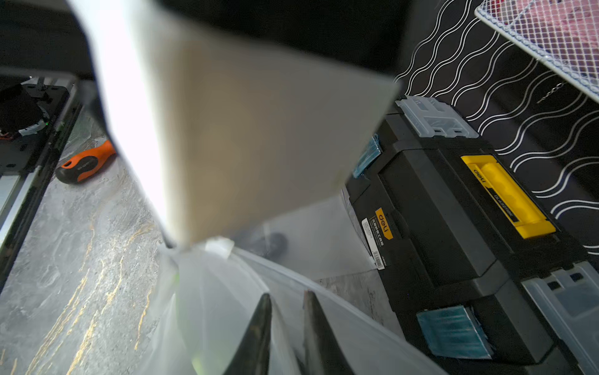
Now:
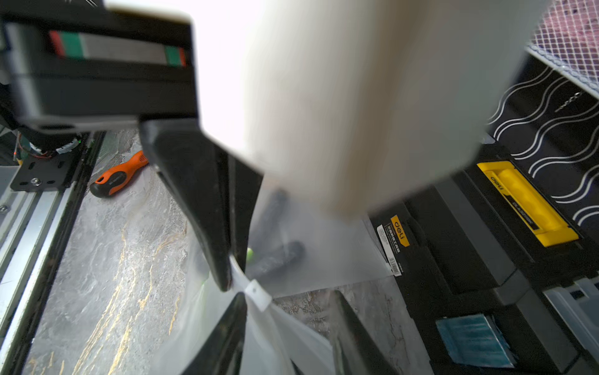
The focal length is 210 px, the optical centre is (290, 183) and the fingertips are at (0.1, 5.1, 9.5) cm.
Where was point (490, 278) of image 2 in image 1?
[471, 270]
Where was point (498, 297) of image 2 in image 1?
[478, 288]
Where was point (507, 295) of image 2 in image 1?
[486, 285]
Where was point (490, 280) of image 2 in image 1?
[470, 271]
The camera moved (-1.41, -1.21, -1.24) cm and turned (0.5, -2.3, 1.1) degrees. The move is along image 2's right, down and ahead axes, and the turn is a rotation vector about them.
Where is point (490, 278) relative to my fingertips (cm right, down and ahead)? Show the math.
In image 1: (471, 270)
Lens distortion: small
With the camera's turn undone = (471, 270) rotated by (-0.5, 2.3, -1.1) degrees = (489, 272)
Disparity in y = 272 - 278 = -6 px, too small to triangulate
Depth by eye ≈ 23.4 cm
Right of the camera ≈ 22.5 cm
Down from the camera ≈ 9.9 cm
From the fingertips = (right, down, depth) - fingertips = (22.5, 9.9, 23.4) - (0.1, 5.1, 9.5) = (22.4, 4.8, 13.9) cm
Between the fingers? no
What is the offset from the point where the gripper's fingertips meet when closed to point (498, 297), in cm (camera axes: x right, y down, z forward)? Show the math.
In image 1: (478, 288)
Lens distortion: small
With the camera's turn undone = (478, 288) rotated by (-0.5, 2.3, -1.1) degrees = (497, 291)
Disparity in y = 291 - 297 = -6 px, too small to triangulate
Depth by eye ≈ 22.5 cm
Right of the camera ≈ 22.4 cm
Down from the camera ≈ 11.4 cm
From the fingertips = (right, down, depth) - fingertips = (22.4, 11.4, 22.5) - (0.1, 5.1, 9.5) = (22.3, 6.3, 13.0) cm
Between the fingers? no
